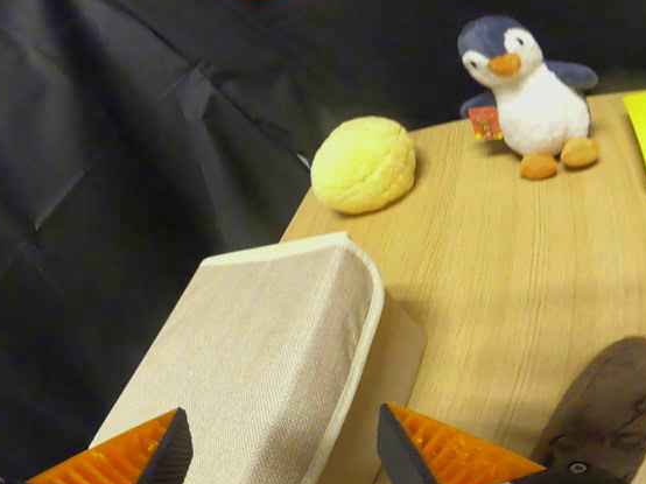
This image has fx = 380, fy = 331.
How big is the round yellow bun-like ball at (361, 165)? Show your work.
Actual size ≈ 15.3 cm
Edge pixels: (311, 165), (415, 165)
Size in pixels = 415 − 311 = 104 px
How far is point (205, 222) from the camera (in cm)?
95.1
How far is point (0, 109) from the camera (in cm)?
61.8
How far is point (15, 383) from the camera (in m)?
0.597
